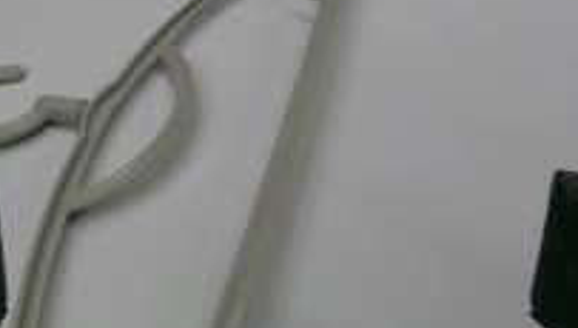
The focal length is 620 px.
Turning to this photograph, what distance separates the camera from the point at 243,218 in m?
0.258

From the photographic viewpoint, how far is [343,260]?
244 mm

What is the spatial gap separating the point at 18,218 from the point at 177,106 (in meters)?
0.089

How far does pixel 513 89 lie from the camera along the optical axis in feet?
1.039

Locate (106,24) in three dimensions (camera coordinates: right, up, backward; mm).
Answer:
(-108, 83, -357)

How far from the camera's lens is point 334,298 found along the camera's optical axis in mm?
233

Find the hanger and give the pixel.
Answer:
[257, 246]

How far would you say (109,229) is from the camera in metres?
0.252

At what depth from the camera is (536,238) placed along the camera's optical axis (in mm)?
255

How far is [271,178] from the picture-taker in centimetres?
26.5

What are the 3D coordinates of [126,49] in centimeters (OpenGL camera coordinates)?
(-9.2, 6.4, -33.9)

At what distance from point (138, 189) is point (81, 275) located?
4.7 centimetres

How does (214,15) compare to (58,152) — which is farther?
(214,15)

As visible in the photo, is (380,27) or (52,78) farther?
(380,27)

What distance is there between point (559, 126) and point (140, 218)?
19.4cm

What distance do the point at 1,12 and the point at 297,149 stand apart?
0.219 m

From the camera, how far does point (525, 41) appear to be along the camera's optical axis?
345 mm

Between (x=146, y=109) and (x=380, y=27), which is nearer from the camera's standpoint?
(x=146, y=109)
